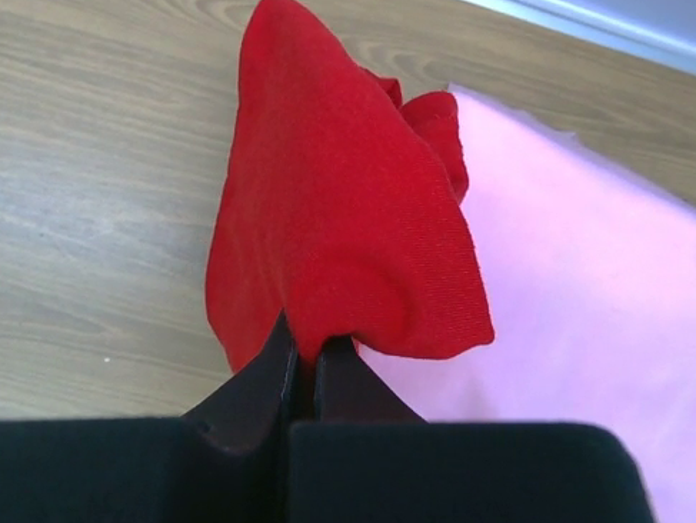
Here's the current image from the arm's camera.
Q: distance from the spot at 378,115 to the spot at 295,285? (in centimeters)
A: 4.7
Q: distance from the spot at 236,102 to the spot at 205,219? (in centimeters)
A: 8.8
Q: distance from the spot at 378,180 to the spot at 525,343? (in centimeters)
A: 22.6
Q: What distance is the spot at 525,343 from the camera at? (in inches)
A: 12.6
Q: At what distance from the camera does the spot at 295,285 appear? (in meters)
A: 0.121
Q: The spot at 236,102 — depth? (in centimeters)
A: 39.9
